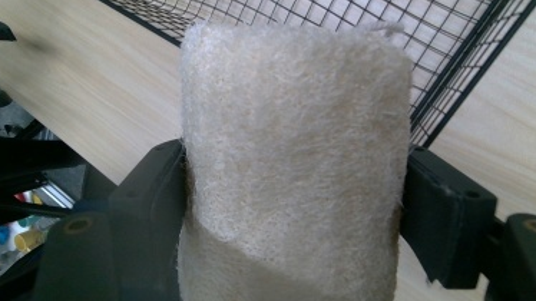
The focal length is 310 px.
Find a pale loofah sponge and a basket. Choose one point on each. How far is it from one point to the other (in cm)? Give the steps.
Pale loofah sponge: pixel (297, 92), depth ≈ 6.7 cm
Basket: pixel (462, 7), depth ≈ 20.1 cm
Gap in the image plane ≈ 14.7 cm
Depth gap = 20.1 − 6.7 = 13.4 cm
Straight-line distance = √(gap in the image plane² + depth gap²) = √(14.7² + 13.4²) = 19.9 cm
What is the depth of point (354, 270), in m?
0.077
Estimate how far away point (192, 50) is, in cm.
7.3
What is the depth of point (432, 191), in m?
0.074
